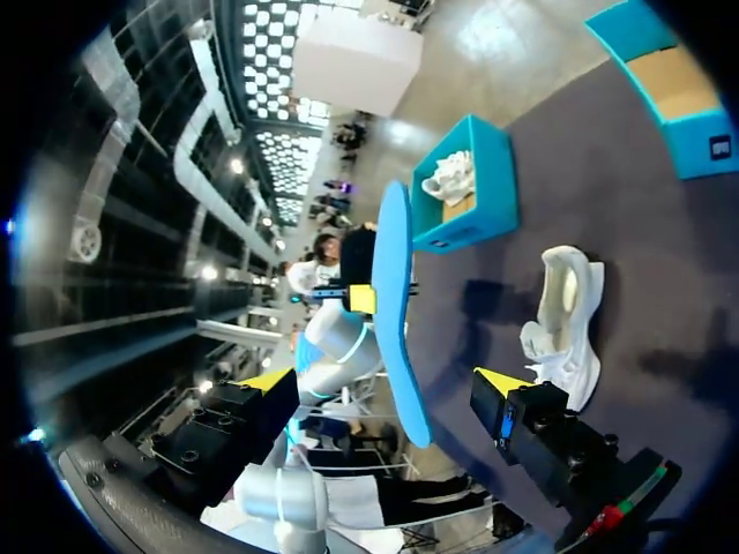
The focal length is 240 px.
How far is the insole near (x=393, y=312) located from the point at (x=404, y=87)? Reply in plain English. Answer: In the real scene, the insole near (x=393, y=312) and the point at (x=404, y=87) are separated by 20.3 feet, point to point.
the depth at the insole near (x=393, y=312)? Reply in plain English. Answer: The insole near (x=393, y=312) sits 0.6 feet from the camera.
At what distance from the camera does the point at (x=457, y=134) appear? Reply in plain English. Answer: The estimated depth of the point at (x=457, y=134) from the camera is 1.9 feet.
Less than 8 feet between the lens and the point at (x=213, y=126)? Answer yes or no. Answer: No
How far does the point at (x=323, y=420) lie from the point of view of this shot? Reply in plain English. Answer: In this image, the depth of the point at (x=323, y=420) is roughly 8.8 feet.
Could you tell me how far apart the point at (x=407, y=292) and the point at (x=457, y=134) really are? Reply in plain English. Answer: The vector from the point at (x=407, y=292) to the point at (x=457, y=134) has a length of 2.0 feet.
what is distance of the point at (x=203, y=222) to the camera
Reply in plain English. Answer: The point at (x=203, y=222) appears at a camera distance of 16.7 feet.
So how far away from us is the point at (x=404, y=87) in this picture? Reply in plain English. Answer: The depth of the point at (x=404, y=87) is 14.1 feet.
